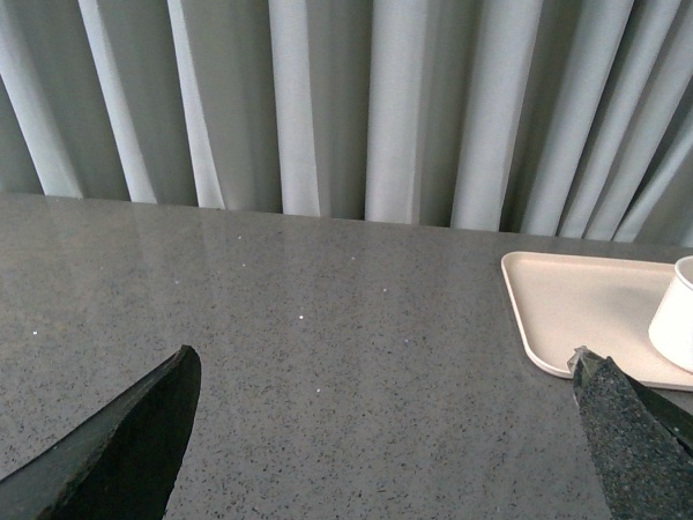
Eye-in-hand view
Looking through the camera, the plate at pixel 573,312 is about 51.2 cm away.
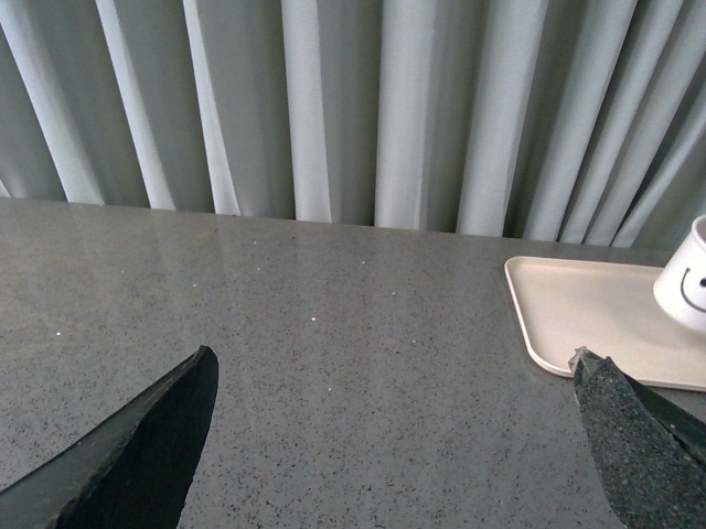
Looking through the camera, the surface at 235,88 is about 60.2 cm away.
